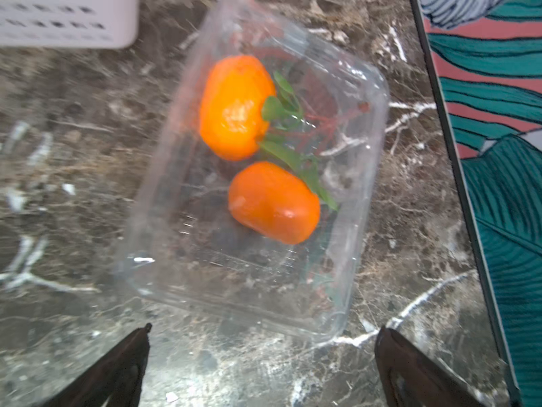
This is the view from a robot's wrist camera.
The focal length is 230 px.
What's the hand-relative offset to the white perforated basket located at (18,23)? Left: 17cm / up: 12cm / forward: 13cm.
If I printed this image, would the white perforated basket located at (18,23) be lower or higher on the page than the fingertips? Higher.
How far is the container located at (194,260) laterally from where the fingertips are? Left: 5cm.
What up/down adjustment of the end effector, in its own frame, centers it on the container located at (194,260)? Down: 3cm.
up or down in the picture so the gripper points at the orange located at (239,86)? Up.
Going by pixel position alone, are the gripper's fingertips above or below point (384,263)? Below.
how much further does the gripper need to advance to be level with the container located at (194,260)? 8cm.
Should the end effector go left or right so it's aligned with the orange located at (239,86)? Left.
